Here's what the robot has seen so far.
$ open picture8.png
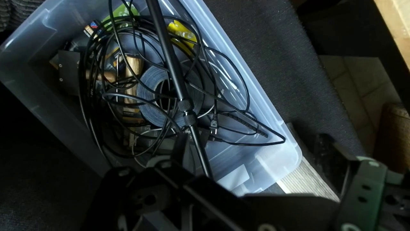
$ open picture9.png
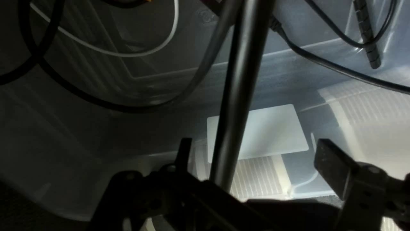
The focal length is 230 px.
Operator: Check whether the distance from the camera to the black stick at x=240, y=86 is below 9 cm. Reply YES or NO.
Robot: NO
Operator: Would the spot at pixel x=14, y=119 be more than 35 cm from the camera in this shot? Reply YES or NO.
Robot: NO
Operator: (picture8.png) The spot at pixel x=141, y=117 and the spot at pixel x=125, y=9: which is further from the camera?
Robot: The spot at pixel x=141, y=117 lies farther out.
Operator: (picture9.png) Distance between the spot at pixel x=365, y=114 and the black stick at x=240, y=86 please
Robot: They're about 17.5 cm apart.
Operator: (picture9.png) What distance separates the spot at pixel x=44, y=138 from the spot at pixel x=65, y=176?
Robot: Around 4.2 cm.
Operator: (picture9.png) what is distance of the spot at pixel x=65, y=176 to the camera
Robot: 22.4 cm from the camera.
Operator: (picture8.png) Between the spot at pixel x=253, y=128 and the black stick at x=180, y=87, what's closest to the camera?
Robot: The black stick at x=180, y=87 is nearer.
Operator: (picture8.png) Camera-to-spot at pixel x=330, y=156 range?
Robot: Close to 13.9 cm.
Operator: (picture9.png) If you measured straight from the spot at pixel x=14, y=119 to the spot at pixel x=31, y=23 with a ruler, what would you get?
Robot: I'd say 8.6 cm.
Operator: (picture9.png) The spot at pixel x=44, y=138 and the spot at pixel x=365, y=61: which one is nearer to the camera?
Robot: It looks like the spot at pixel x=44, y=138 is nearer.
